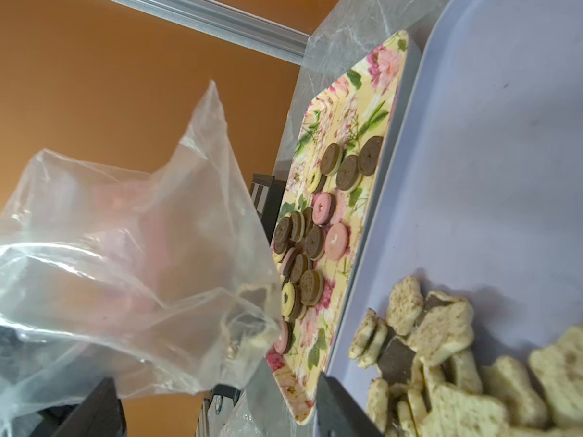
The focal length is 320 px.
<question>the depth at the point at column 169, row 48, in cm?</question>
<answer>I'd estimate 60.6 cm.</answer>
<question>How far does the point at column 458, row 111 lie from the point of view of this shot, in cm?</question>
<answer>21.3 cm.</answer>
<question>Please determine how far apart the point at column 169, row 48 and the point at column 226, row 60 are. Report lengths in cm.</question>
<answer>Close to 11.7 cm.</answer>
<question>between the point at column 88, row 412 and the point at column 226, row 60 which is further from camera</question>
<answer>I'd go with the point at column 226, row 60.</answer>
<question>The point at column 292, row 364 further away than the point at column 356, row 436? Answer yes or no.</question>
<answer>Yes.</answer>
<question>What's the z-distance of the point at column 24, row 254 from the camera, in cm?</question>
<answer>Maybe 10.6 cm.</answer>
